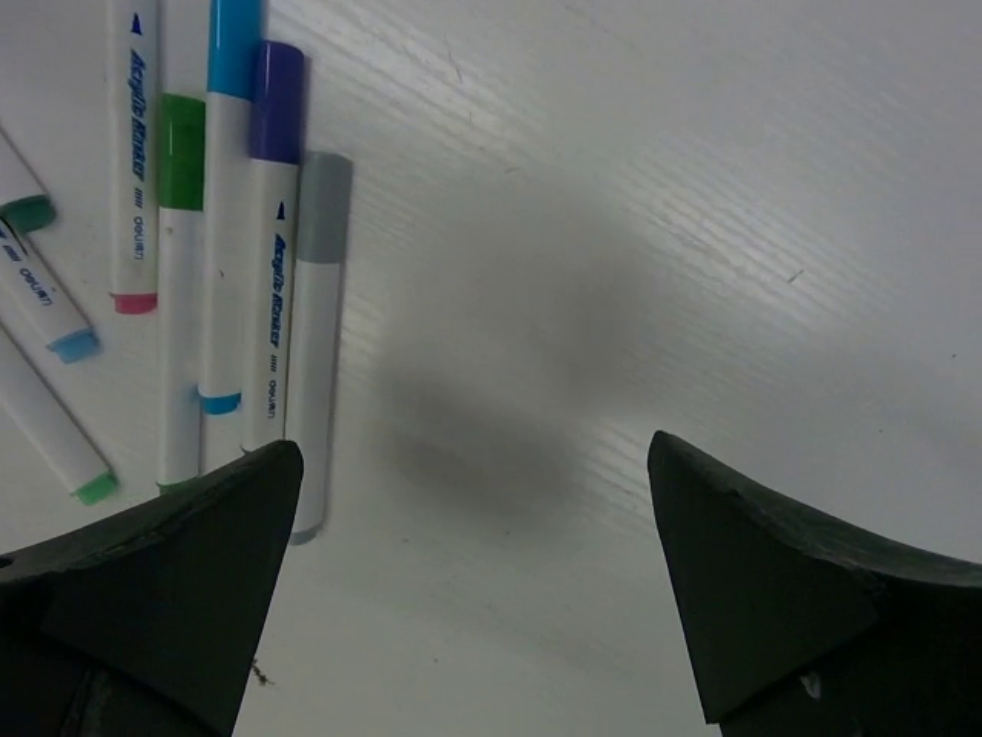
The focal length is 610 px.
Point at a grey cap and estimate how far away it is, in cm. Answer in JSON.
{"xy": [322, 192], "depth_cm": 17.6}
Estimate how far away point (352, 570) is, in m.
0.21
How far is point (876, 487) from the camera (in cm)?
19.4
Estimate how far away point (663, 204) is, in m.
0.17
